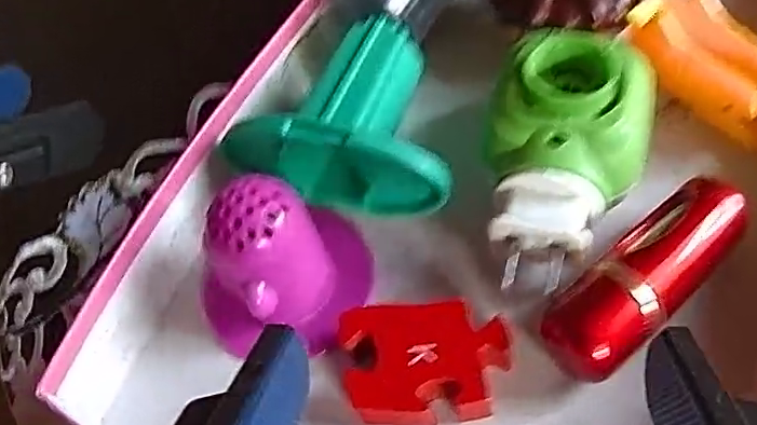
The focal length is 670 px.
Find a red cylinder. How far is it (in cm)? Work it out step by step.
Position in the image: (643, 282)
Opposite edges: (615, 242), (678, 310)
Size in the image = √((678 − 615)² + (310 − 242)²) = 93 px
True size ≈ 2.5 cm
Distance = focal length × true size / size in the image = 670 × 2.5 / 93 = 18.0 cm
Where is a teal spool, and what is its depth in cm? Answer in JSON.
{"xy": [340, 131], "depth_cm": 19.2}
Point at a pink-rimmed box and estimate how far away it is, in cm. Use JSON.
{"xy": [187, 170], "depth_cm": 20.1}
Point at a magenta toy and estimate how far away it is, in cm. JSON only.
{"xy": [275, 260], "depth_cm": 16.9}
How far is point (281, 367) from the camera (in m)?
0.102
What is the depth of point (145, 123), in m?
0.256
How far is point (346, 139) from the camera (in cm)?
19.0
